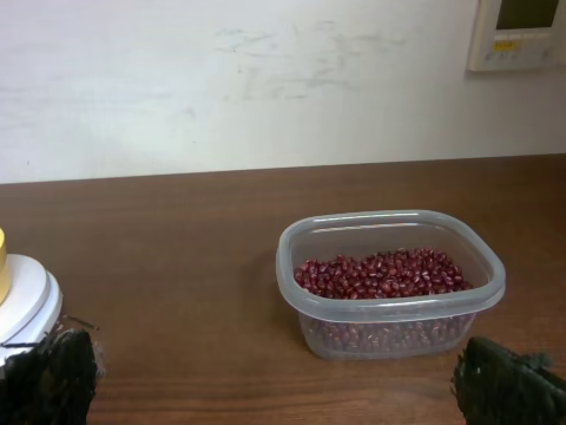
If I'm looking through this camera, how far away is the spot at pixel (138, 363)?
29.9 centimeters
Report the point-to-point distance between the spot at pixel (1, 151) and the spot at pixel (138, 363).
47.8 centimeters
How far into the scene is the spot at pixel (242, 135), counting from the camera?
59.6 centimeters
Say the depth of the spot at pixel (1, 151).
58.3 centimeters
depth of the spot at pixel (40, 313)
31.5 centimeters
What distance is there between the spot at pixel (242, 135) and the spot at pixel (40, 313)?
37.4 centimeters
